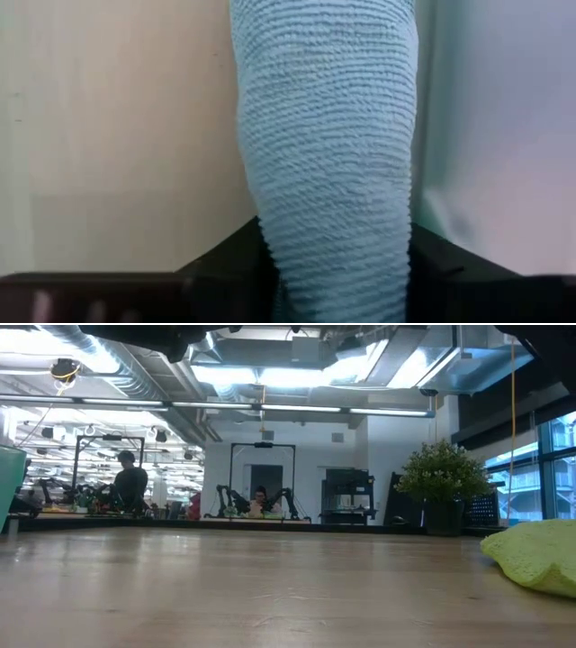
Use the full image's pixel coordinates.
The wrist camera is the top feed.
| depth offset pixel (65, 236) relative to pixel (325, 217) | 38 millimeters |
| spatial distance pixel (130, 41) to the teal roll @ (333, 260) | 100 millimeters |
| the teal roll @ (333, 260) depth | 65 millimeters |
